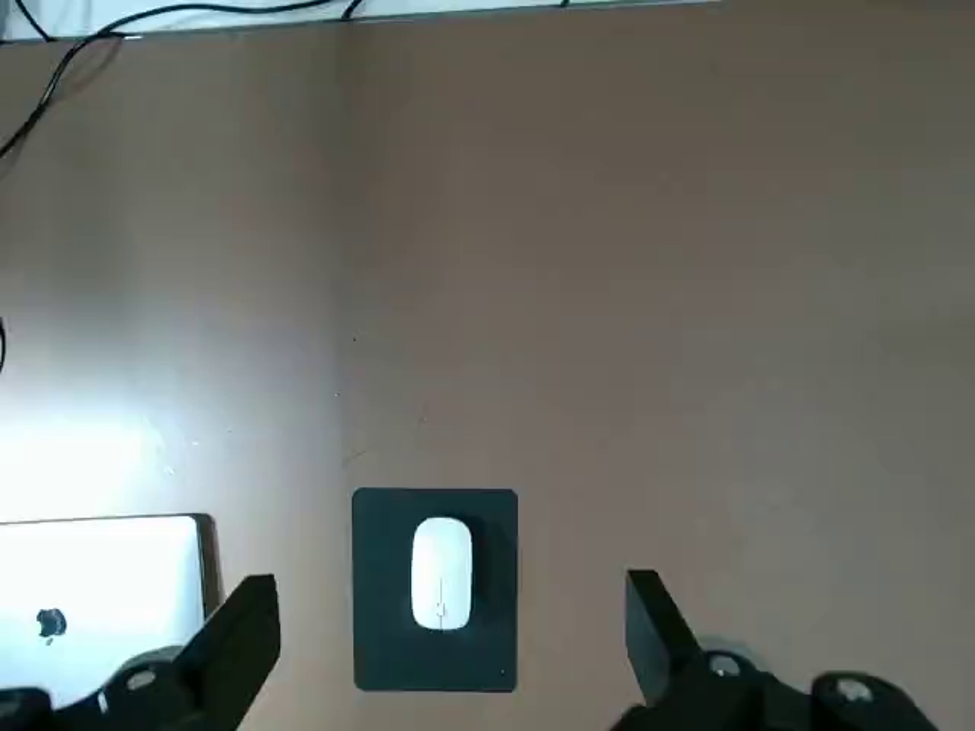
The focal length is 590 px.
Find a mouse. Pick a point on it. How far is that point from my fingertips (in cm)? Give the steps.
Where the fingertips would meet: pixel (457, 574), depth: about 15.6 cm
Mouse: pixel (439, 571), depth: about 56.3 cm
Forward = object depth - fingertip depth = 56.3 - 15.6 = 40.7 cm
Right of the fingertips: about -3.9 cm
Down from the fingertips: about 14.0 cm
Total distance = sqrt(forward^2 + right^2 + down^2) = sqrt(40.7^2 + (-3.9)^2 + 14.0^2) = 43.2 cm
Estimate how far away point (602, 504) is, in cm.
57.9
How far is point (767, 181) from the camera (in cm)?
55.9
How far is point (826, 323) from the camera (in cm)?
56.4
